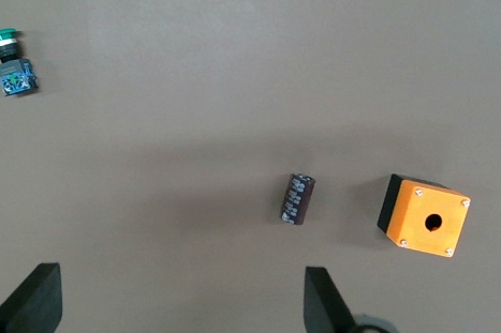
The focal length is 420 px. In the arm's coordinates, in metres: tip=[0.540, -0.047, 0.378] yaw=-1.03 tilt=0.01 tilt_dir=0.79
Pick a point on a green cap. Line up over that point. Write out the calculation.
Green cap: pixel (4, 33)
Where the gripper would land: (203, 141)
Gap right in the image ≈ -0.238 m
Gap up in the image ≈ 0.137 m
Image right, in the arm's axes = (cos(yaw), sin(yaw)) = (cos(-1.03), sin(-1.03)) = (0.515, -0.857)
Image up, in the arm's axes = (-sin(yaw), cos(yaw)) = (0.857, 0.515)
Move = gap right × image right + gap up × image up = -0.238 × (0.515, -0.857) + 0.137 × (0.857, 0.515) = (-0.005, 0.275) m
Target = tip + move = (0.540, -0.047) + (-0.005, 0.275) = (0.535, 0.228) m
Distance to move = √((-0.005)² + 0.275²) = 0.275 m
Already lined up (within 0.02 m)? 0.275 ≥ 0.02, so no
